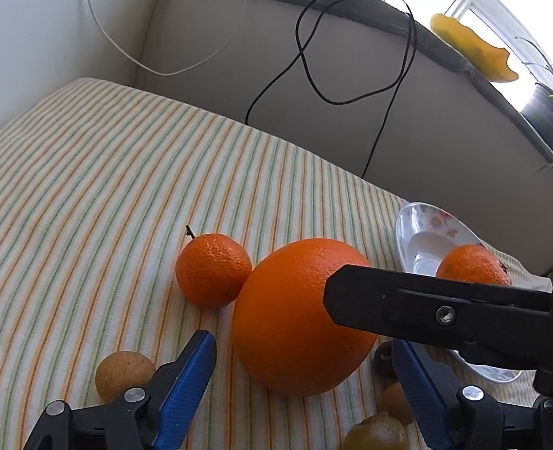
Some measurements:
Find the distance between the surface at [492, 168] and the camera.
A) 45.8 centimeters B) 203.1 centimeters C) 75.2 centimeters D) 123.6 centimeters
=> A
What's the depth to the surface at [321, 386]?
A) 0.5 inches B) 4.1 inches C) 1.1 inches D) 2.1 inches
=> B
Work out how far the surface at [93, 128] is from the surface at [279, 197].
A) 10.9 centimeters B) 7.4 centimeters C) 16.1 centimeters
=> C
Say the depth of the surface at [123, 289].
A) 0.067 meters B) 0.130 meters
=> B
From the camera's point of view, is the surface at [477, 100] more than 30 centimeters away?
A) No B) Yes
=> B
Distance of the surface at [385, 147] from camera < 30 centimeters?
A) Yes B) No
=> B
